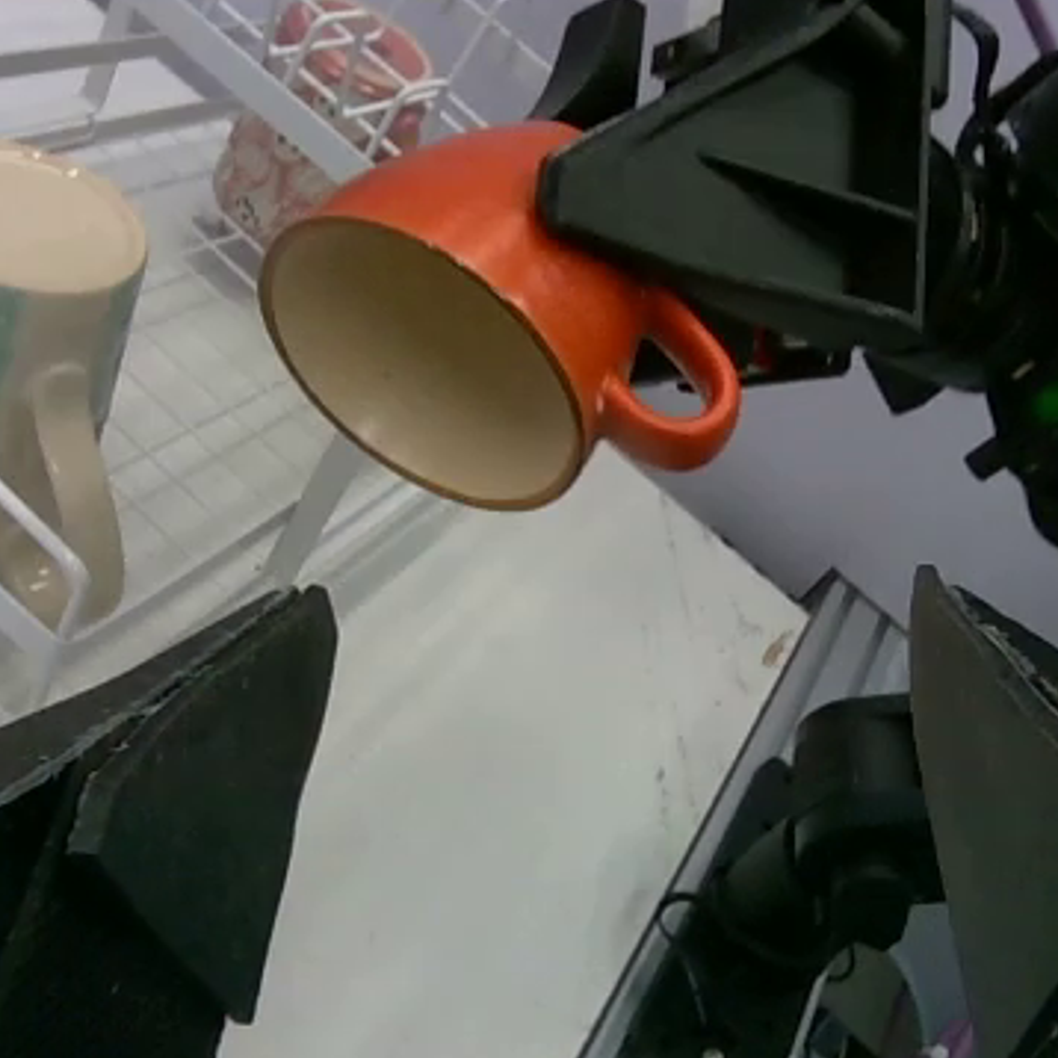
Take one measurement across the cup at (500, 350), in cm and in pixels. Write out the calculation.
Actual size ≈ 6.0 cm
Endpoints: (377, 170), (580, 468)
Size in the image = √((580 - 377)² + (468 - 170)²) = 361 px
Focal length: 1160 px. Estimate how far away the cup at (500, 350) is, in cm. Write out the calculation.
Distance from the camera = focal length × actual size / size in the image = 1160 × 6.0 / 361 = 19.3 cm
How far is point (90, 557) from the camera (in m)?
0.372
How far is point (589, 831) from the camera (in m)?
0.553
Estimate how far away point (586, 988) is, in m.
0.495
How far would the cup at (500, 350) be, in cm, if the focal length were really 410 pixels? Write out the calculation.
Distance from the camera = focal length × actual size / size in the image = 410 × 6.0 / 361 = 6.8 cm
